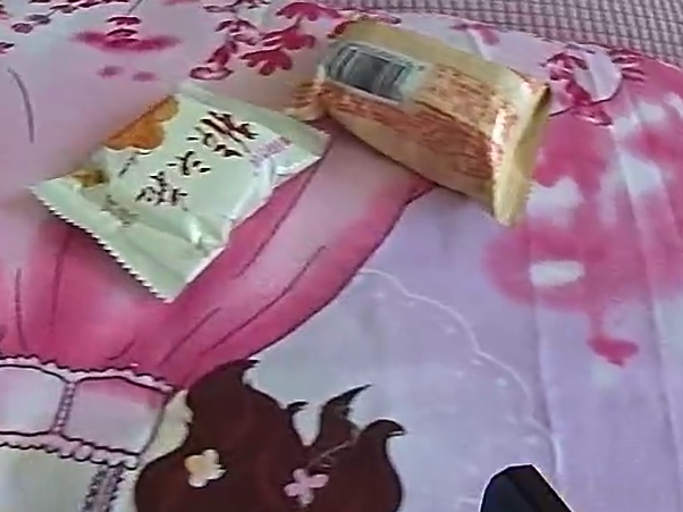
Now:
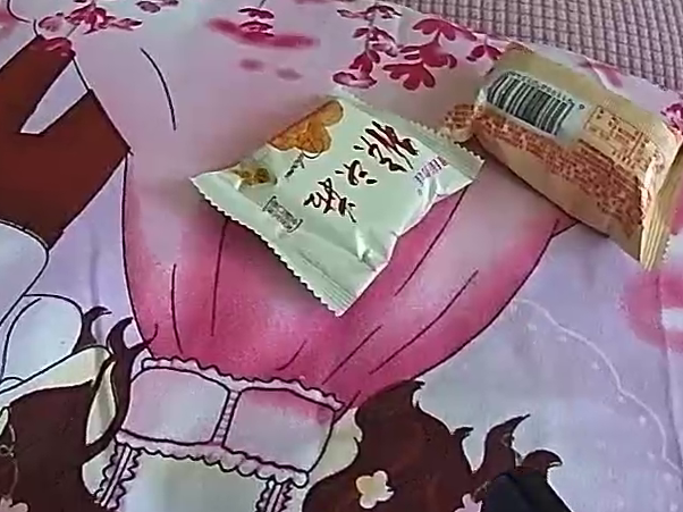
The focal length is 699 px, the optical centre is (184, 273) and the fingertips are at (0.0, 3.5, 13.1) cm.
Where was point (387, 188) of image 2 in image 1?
[221, 175]
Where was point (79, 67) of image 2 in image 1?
out of view
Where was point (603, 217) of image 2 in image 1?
[457, 177]
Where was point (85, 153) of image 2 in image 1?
out of view
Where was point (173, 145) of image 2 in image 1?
[27, 158]
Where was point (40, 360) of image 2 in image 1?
out of view
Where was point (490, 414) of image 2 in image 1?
[326, 387]
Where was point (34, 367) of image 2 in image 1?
out of view
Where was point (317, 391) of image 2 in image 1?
[149, 376]
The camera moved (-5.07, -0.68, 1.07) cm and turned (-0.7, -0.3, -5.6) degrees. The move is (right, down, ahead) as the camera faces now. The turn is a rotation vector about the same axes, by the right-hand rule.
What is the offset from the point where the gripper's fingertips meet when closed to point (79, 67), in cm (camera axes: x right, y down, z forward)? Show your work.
In image 1: out of view, so can't triangulate
Depth ≈ 28.9 cm
Right of the camera ≈ -4.5 cm
Down from the camera ≈ -8.8 cm
Offset = (right, down, depth) - fingertips = (-4.5, -8.8, 28.9) - (0.0, 3.5, 13.1) = (-4.5, -12.3, 15.8) cm
Would the fingertips close on that exact spot? no
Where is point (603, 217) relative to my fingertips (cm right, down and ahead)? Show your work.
In image 1: (457, 177)
Lens distortion: too large to triangulate
Depth ≈ 21.5 cm
Right of the camera ≈ 14.8 cm
Down from the camera ≈ -2.0 cm
Offset = (right, down, depth) - fingertips = (14.8, -2.0, 21.5) - (0.0, 3.5, 13.1) = (14.8, -5.5, 8.4) cm
Would the fingertips close on that exact spot? no
